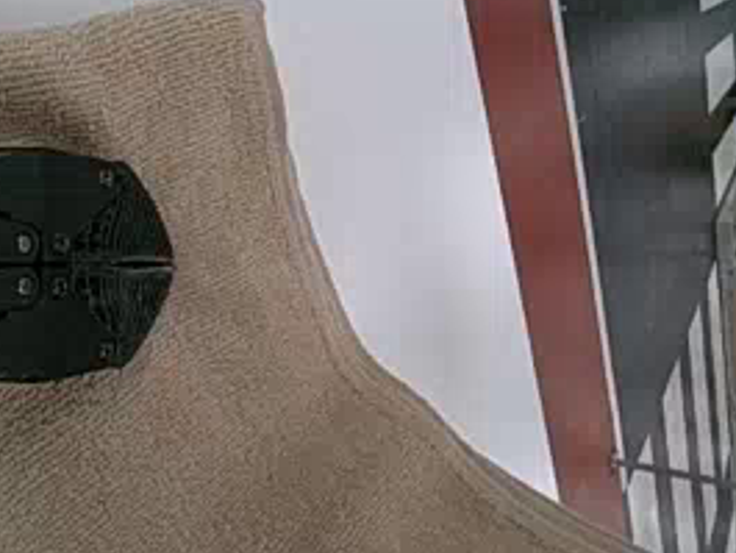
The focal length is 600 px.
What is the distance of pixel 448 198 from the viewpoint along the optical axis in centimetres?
36.8

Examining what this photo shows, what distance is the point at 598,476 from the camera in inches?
125.46

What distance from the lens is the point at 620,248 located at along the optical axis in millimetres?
3430

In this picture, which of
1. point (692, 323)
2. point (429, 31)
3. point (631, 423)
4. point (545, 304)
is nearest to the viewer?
point (429, 31)

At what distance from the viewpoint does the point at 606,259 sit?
322.2 centimetres

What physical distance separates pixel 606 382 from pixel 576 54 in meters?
1.70

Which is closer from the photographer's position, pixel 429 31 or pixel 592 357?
pixel 429 31

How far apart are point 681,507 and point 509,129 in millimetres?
3870

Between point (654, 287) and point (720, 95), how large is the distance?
11.044ft

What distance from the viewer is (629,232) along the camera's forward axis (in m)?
3.56

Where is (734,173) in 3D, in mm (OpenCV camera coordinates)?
(4222, -1186, 6866)

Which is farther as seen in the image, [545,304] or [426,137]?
[545,304]

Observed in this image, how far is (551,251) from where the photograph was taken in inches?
103.80

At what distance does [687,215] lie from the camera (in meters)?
4.87

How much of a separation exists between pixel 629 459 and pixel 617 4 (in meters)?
2.66

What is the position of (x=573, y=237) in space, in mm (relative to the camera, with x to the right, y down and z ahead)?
(968, -184, 2834)

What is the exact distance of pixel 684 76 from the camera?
4.81m

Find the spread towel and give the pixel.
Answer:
(251, 448)
